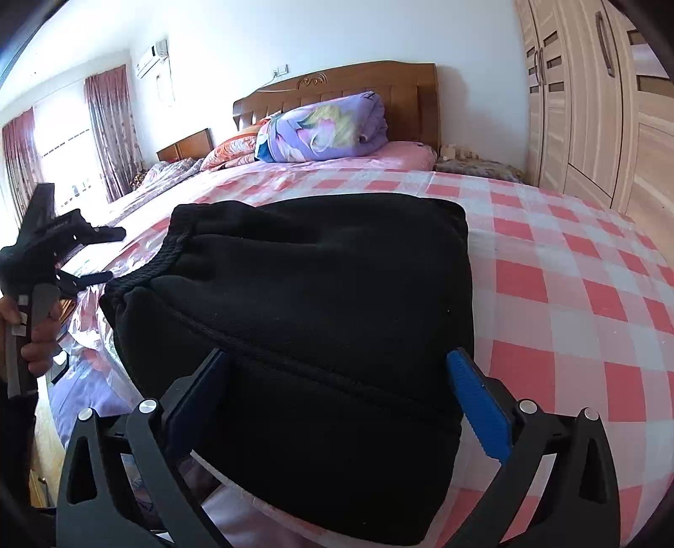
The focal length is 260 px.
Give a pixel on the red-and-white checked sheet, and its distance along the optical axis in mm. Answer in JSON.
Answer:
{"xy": [548, 295], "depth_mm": 189}

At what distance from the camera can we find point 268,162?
54.99 inches

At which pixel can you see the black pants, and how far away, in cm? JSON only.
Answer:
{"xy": [312, 304], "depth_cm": 15.1}

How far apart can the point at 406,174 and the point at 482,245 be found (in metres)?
0.29

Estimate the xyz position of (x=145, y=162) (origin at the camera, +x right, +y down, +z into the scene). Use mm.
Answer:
(-3203, -1960, 3092)

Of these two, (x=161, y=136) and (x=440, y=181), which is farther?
(x=161, y=136)

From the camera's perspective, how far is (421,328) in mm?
132

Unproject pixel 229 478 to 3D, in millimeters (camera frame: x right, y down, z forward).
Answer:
(-52, 95, 90)

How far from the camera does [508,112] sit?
1.14m

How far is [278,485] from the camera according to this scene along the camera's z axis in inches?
3.34

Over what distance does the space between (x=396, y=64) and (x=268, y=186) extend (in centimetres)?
142.9

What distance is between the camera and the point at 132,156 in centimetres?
283.5

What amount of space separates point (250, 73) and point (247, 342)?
8.607 ft

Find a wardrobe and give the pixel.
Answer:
(598, 106)

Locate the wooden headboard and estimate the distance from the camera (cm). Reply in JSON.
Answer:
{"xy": [405, 84], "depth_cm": 126.4}

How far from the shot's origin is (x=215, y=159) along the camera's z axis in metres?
1.60

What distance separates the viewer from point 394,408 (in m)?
0.10

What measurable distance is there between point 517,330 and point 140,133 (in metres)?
4.86

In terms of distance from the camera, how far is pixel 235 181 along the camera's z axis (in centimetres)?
67.5

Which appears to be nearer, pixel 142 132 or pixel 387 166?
pixel 387 166

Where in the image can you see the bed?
[569,270]

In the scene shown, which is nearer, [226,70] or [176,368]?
[176,368]

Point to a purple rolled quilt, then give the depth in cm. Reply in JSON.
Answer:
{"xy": [324, 127], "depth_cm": 112.9}
